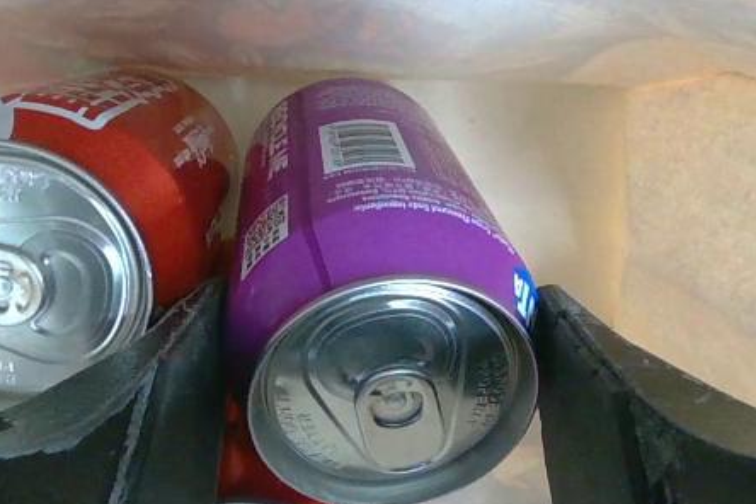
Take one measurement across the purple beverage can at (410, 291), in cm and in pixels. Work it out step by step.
True size ≈ 5.5 cm
Edges: (229, 295), (534, 289)
Size in pixels = √((534 - 229)² + (295 - 289)²) = 305 px
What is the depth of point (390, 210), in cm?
11.5
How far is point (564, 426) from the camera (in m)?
0.12
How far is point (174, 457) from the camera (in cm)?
9.8
